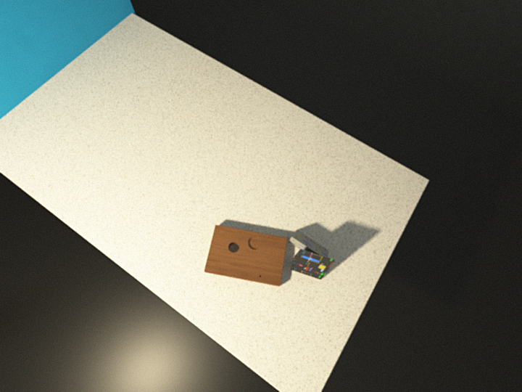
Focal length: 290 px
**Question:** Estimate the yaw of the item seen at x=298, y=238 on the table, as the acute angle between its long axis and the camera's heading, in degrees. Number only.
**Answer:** 60

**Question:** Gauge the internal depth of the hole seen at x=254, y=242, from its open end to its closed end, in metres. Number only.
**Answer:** 0.004

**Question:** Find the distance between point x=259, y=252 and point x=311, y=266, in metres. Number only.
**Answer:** 0.133

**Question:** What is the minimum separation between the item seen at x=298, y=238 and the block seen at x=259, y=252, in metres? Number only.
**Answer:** 0.007

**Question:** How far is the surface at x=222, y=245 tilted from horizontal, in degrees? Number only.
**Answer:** 0

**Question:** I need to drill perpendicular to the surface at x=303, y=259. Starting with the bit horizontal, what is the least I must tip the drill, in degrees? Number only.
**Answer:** 19

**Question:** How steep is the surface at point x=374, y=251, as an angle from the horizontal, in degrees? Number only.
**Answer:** 0

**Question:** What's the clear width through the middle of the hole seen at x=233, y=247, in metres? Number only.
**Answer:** 0.027

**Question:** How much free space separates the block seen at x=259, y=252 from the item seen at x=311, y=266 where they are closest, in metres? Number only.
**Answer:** 0.022

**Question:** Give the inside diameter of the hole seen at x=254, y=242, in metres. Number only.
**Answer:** 0.034

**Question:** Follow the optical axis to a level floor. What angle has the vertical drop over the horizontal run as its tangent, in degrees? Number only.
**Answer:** 69

